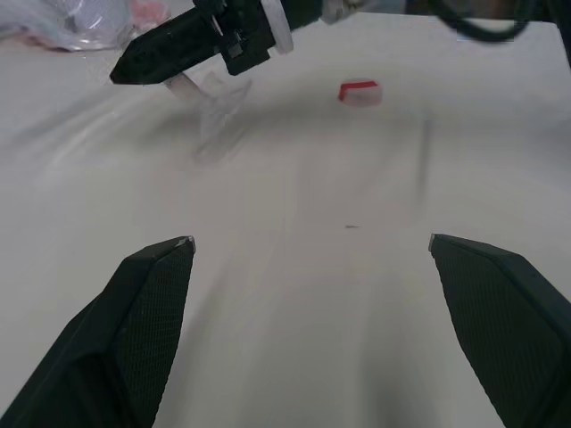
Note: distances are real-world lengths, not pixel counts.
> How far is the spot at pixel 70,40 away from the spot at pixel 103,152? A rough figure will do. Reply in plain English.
Around 32 cm, point to point.
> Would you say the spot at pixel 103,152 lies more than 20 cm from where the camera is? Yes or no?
Yes
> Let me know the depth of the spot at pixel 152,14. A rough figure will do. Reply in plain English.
Approximately 60 cm.
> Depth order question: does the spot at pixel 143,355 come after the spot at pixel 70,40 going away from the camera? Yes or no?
No
